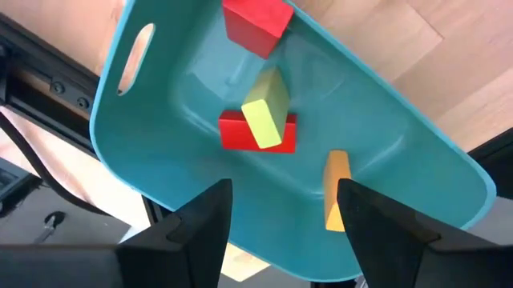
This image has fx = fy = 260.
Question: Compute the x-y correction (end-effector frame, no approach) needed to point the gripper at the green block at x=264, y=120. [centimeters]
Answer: Left: 0.7 centimeters, then up: 1.9 centimeters

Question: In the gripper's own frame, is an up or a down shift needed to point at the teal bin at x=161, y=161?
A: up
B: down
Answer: B: down

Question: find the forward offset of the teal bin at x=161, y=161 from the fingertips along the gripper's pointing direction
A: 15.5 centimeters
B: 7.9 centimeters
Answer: B: 7.9 centimeters

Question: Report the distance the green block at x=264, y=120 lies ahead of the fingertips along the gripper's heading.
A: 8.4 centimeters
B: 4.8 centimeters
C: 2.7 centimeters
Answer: B: 4.8 centimeters

